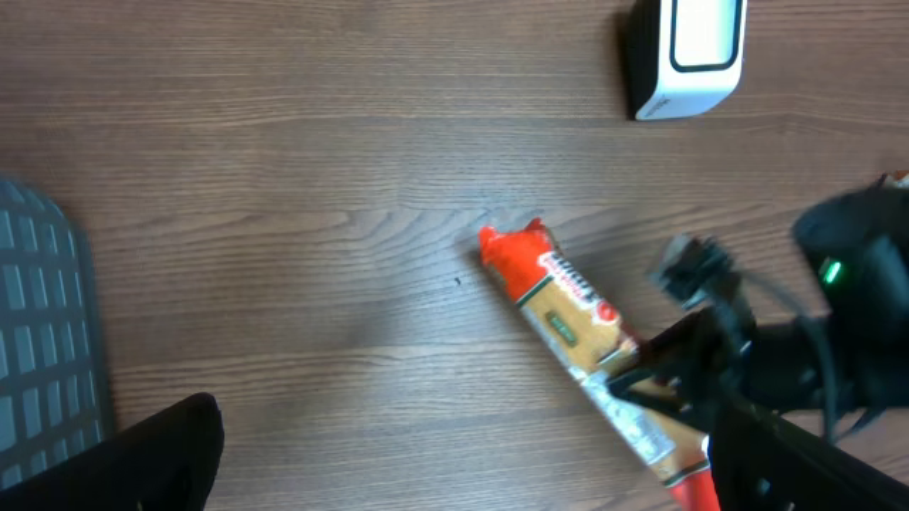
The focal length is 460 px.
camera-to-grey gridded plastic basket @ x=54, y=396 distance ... 0.284 m
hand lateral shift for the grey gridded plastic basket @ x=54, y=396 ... 0.250 m left
